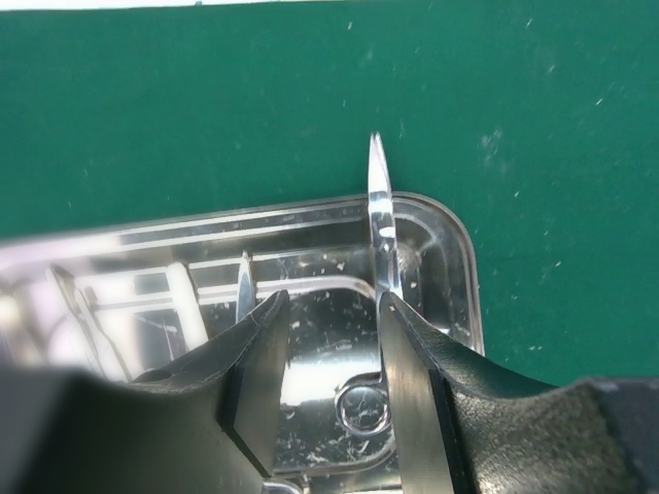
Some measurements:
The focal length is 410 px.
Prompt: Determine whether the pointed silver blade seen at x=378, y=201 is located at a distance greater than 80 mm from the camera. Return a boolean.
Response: True

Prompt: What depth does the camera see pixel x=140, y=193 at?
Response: About 189 mm from the camera.

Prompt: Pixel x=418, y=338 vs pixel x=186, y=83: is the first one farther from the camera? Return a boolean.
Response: False

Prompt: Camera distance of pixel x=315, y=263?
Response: Around 186 mm.

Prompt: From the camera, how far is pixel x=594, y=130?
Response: Somewhere near 177 mm.

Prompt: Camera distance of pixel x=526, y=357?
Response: Depth: 184 mm.

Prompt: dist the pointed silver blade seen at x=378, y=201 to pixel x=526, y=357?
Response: About 99 mm, straight-line.

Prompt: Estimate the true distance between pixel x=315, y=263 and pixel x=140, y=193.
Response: About 89 mm.

